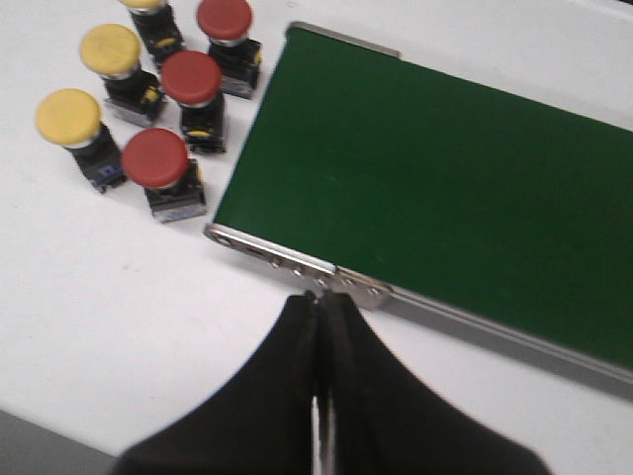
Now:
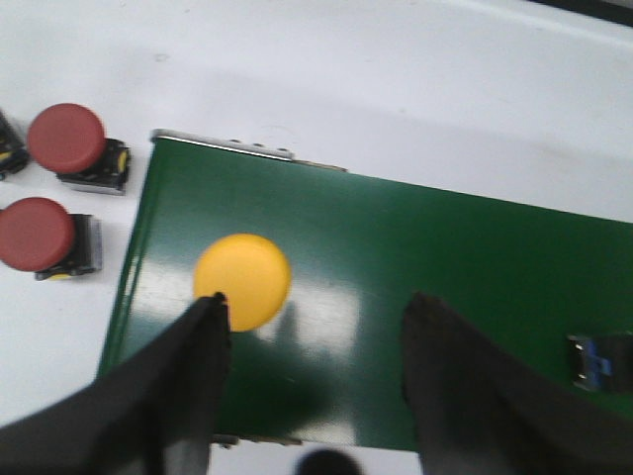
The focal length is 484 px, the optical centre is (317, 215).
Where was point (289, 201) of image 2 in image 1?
[392, 86]
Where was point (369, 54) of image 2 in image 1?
[467, 19]
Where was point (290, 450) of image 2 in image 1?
hidden
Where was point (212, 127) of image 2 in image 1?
hidden
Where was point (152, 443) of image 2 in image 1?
on the gripper
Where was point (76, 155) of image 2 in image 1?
[231, 29]
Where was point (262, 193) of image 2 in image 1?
[370, 77]
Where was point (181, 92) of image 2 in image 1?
hidden
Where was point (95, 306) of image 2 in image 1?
[213, 177]
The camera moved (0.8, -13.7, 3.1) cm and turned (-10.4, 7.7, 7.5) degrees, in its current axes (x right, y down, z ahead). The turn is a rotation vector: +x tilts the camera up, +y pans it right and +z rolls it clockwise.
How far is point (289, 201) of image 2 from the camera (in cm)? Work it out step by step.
Match in image 1: (392, 86)
Lens distortion: small
Without the rotation = (392, 86) rotated by (10.4, -7.7, -7.5) degrees = (305, -17)
Parallax in y = -17 - 201 = -218 px
Pixels from centre = -17 - 215 = -232 px
Depth = (focal length * move down - pixels from centre * move ahead) / parallax = (484 * (-13.7) - (-232) * 3.1) / (-218) = (-6630.8 - (-719.2)) / (-218) = -5911.6 / (-218) = 27.1 cm
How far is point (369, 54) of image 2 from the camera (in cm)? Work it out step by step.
Match in image 1: (467, 19)
Lens distortion: small
Without the rotation = (467, 19) rotated by (10.4, -7.7, -7.5) degrees = (375, -100)
Parallax in y = -100 - 54 = -154 px
Pixels from centre = -100 - 215 = -315 px
Depth = (focal length * move down - pixels from centre * move ahead) / parallax = (484 * (-13.7) - (-315) * 3.1) / (-154) = (-6630.8 - (-976.5)) / (-154) = -5654.3 / (-154) = 36.7 cm
